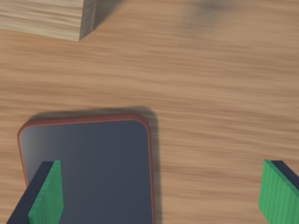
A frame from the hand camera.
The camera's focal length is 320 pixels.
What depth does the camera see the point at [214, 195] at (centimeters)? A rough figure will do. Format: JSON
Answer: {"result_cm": 20}
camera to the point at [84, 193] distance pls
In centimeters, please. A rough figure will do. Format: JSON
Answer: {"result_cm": 19}
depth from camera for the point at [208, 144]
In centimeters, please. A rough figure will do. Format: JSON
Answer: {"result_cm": 19}
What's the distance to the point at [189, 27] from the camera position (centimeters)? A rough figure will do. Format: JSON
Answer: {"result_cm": 17}
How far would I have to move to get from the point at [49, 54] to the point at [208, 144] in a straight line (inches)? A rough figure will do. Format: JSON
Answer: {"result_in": 4}
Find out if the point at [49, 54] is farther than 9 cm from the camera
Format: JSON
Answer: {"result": true}
